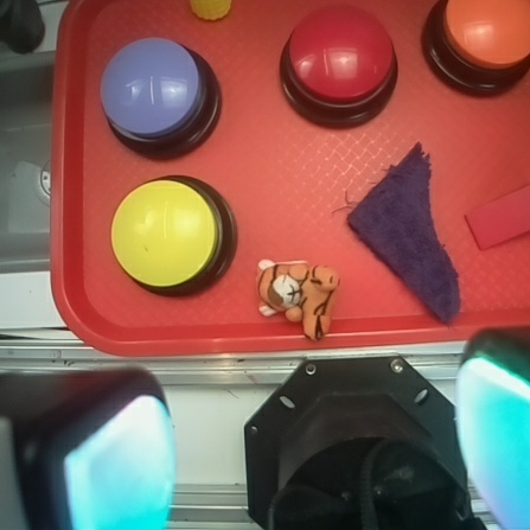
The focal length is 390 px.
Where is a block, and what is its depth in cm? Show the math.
Pixel: (513, 211)
Opposite edges: (509, 193), (527, 233)
Size in the image = √((527 - 509)² + (233 - 193)²) = 44 px
Physical size ≈ 3.2 cm
Distance = focal length × physical size / size in the image = 390 × 3.2 / 44 = 28.4 cm
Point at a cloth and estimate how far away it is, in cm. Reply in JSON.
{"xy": [408, 231], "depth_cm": 27.1}
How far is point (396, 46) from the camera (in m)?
0.30
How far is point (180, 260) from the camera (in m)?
0.25
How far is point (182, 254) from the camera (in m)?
0.25
